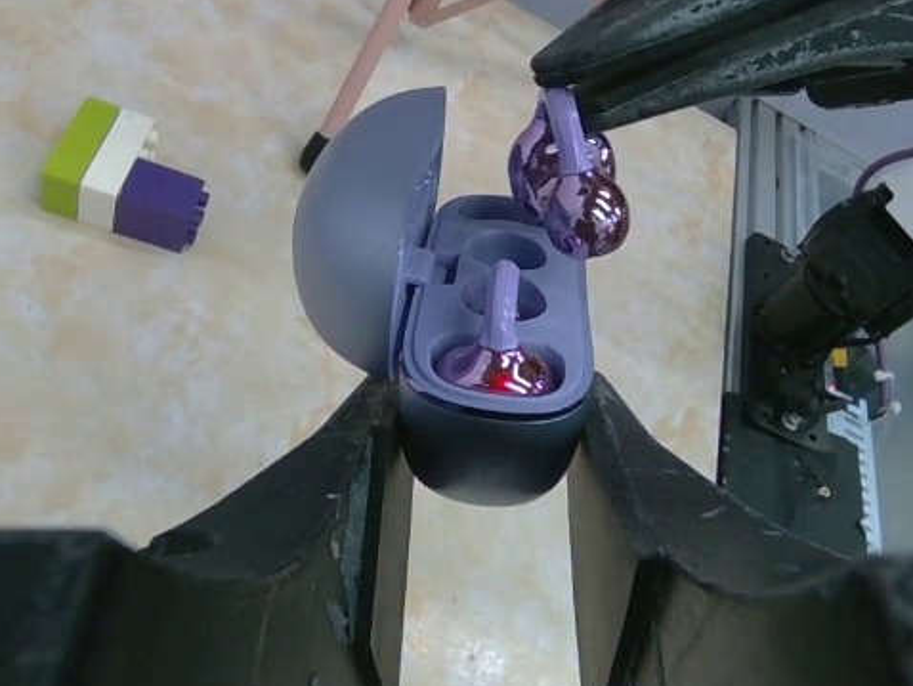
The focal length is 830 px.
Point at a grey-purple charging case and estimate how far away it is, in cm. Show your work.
Pixel: (398, 257)
Opposite edges: (338, 134), (567, 468)
Size in pixels = √((567 − 338)² + (468 − 134)²) = 405 px
Real size ≈ 5.8 cm
Distance from the camera = focal length × real size ÷ size in pixels = 830 × 5.8 ÷ 405 = 11.9 cm
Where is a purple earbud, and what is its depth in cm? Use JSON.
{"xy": [488, 365], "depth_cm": 10.9}
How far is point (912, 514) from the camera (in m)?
0.595
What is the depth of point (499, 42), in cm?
72.8
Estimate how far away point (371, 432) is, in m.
0.108
